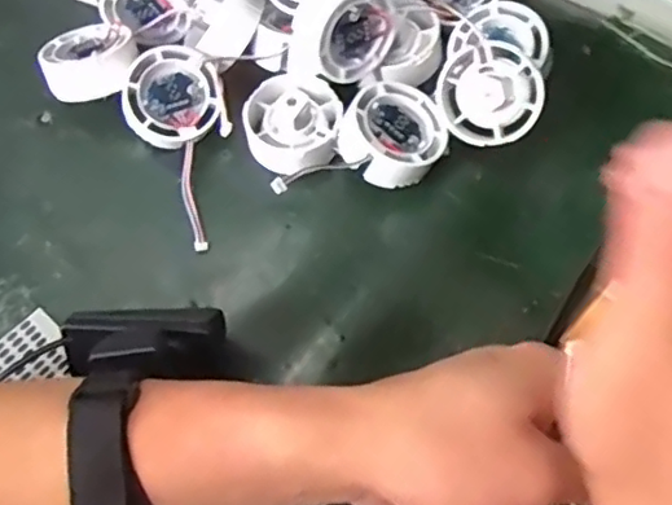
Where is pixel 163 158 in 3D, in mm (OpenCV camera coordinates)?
(-101, -55, 417)

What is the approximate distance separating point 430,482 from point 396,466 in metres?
0.012

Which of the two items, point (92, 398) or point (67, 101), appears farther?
point (67, 101)

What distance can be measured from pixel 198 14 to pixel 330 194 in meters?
0.128

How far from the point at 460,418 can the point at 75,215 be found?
25.2 cm

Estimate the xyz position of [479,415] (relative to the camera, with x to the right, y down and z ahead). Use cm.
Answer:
(5.1, 5.7, 26.9)

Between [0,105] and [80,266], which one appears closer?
[80,266]

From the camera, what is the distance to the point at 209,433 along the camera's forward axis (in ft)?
0.901

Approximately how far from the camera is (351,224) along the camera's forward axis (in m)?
0.395

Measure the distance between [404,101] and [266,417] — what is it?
0.639 ft

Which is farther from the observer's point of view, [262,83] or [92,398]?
[262,83]

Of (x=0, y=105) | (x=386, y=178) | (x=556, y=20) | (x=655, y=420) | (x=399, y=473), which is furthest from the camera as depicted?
(x=0, y=105)

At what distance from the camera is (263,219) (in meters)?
0.398

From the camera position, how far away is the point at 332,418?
0.892 feet

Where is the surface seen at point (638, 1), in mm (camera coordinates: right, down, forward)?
(192, -159, 449)

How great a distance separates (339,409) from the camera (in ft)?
0.897

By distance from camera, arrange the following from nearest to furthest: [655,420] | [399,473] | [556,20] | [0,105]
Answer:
[655,420], [399,473], [556,20], [0,105]

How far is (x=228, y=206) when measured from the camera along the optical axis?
40.5 cm

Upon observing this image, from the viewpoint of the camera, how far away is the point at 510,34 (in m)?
0.400

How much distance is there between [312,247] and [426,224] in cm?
6.4

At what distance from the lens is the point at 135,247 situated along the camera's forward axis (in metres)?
0.401

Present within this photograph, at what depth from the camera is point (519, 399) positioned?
0.891 ft

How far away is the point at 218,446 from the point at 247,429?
0.041 ft
